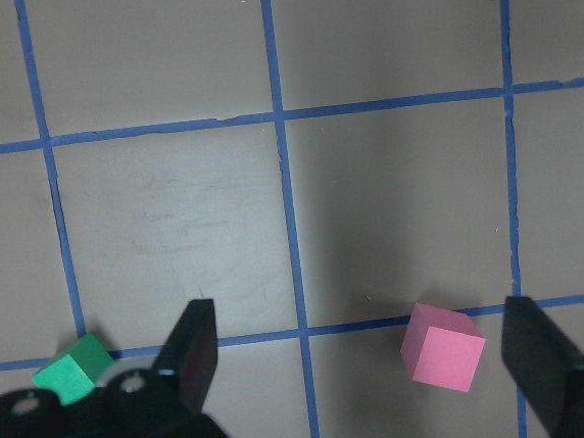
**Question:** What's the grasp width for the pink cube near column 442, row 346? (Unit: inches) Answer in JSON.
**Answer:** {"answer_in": 3.1}

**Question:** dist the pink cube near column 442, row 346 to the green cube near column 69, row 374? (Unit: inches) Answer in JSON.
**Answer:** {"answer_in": 14.6}

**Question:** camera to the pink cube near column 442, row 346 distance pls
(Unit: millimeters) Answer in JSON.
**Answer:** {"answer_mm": 474}

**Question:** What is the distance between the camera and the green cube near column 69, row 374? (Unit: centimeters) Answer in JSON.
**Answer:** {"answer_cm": 47.3}

